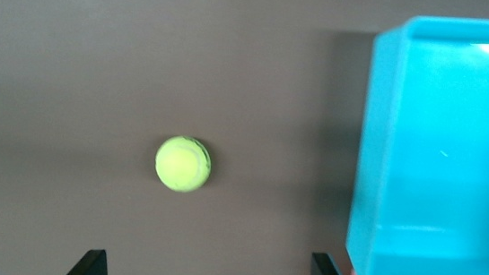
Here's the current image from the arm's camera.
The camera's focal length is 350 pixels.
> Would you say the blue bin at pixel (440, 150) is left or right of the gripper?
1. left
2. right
2
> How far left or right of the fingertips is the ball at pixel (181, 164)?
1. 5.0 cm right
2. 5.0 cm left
2
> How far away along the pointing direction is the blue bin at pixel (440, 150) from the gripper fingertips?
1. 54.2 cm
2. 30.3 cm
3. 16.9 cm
2
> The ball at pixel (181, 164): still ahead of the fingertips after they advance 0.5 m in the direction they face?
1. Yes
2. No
2
